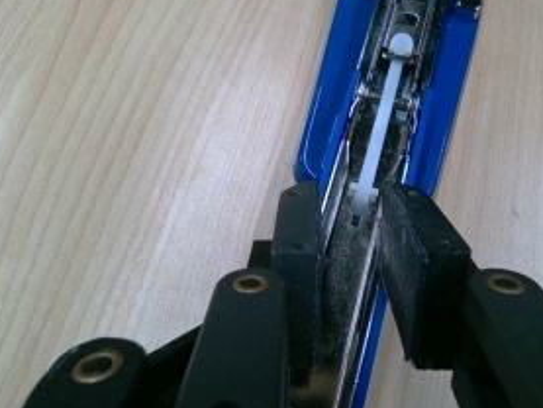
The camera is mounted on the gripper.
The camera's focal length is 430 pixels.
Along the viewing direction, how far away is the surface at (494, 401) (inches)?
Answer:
Roughly 2.4 in
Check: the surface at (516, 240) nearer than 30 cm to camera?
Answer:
Yes
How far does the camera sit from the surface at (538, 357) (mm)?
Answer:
Roughly 52 mm
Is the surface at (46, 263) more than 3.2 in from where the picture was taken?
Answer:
Yes
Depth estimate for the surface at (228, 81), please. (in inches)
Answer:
Roughly 6.7 in
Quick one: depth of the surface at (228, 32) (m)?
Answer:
Roughly 0.179 m
